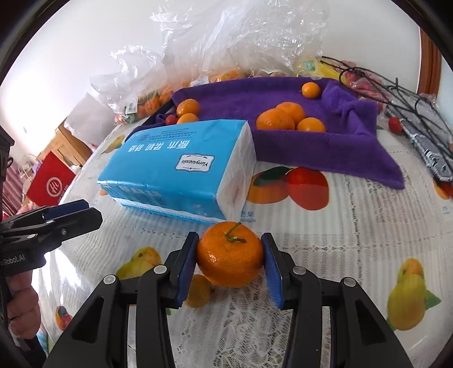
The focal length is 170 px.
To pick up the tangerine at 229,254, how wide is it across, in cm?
Around 4.1 centimetres
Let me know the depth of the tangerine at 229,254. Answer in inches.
Around 3.6 inches
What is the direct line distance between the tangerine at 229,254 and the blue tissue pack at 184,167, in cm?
Around 6.6 centimetres
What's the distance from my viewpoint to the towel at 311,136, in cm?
Around 14.5 centimetres
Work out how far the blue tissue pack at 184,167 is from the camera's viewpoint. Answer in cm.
Around 11.8 centimetres
